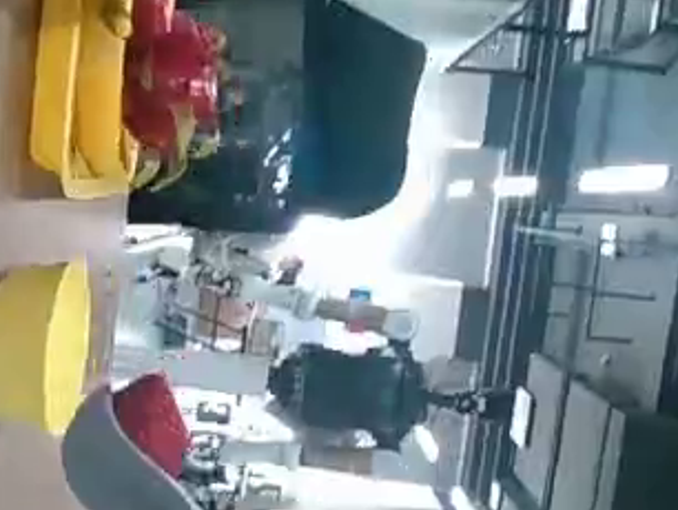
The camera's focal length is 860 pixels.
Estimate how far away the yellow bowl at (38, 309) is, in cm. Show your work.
Real size ≈ 10.0 cm
Edge pixels: (35, 267), (35, 424)
Apparent size = 424 − 267 = 157 px
Distance from the camera = focal length × real size ÷ apparent size = 860 × 10.0 ÷ 157 = 54.8 cm
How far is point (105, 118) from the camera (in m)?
0.661
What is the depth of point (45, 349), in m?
0.519
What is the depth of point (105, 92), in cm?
64.7
